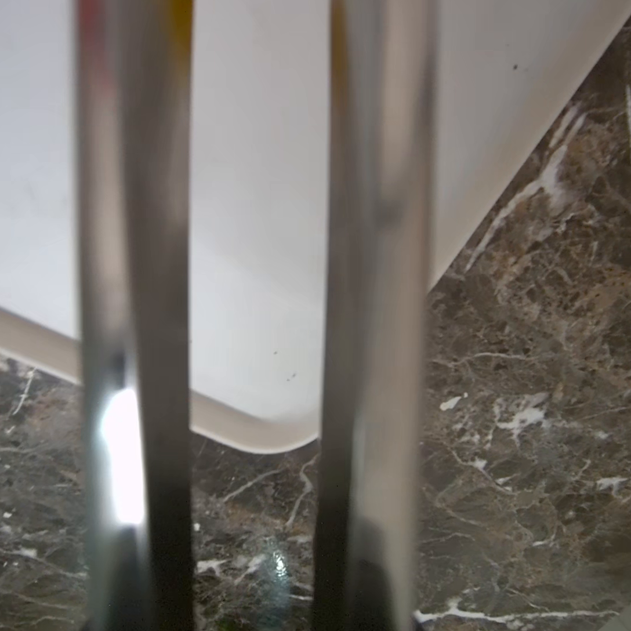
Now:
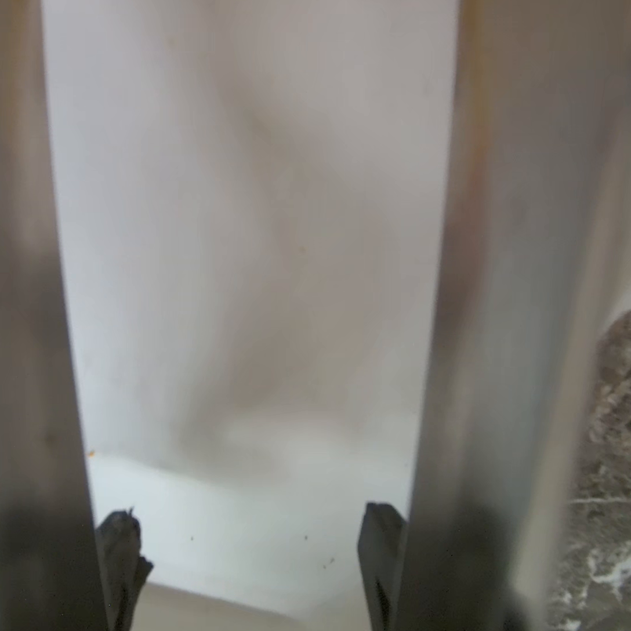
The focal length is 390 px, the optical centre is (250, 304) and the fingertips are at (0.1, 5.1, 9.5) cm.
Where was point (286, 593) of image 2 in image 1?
[257, 398]
